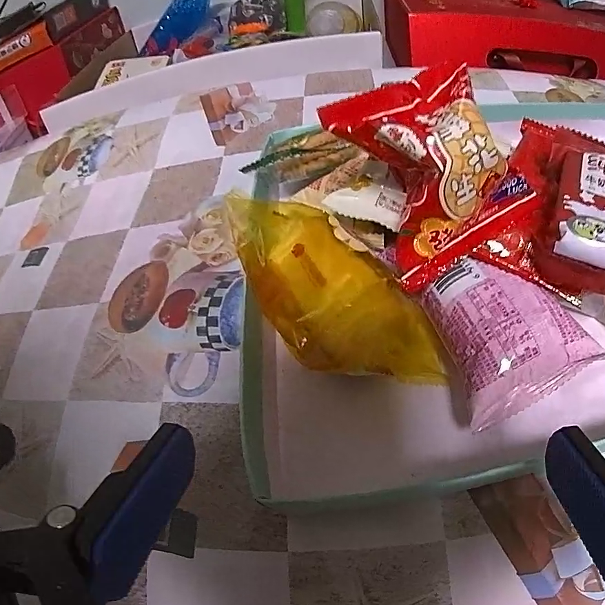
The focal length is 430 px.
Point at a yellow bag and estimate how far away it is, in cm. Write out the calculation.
Position in the image: (338, 300)
Opposite edges: (280, 335), (376, 257)
Span in the image = sqrt((376 - 280)^2 + (335 - 257)^2) = 124 px
True span: about 5.0 cm
Depth = focal length * true span / span in the image = 430 * 5.0 / 124 = 17.3 cm
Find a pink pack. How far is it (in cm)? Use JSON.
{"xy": [503, 340], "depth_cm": 15.0}
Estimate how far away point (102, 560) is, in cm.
5.5
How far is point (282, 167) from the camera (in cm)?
23.9
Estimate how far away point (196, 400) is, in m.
0.185
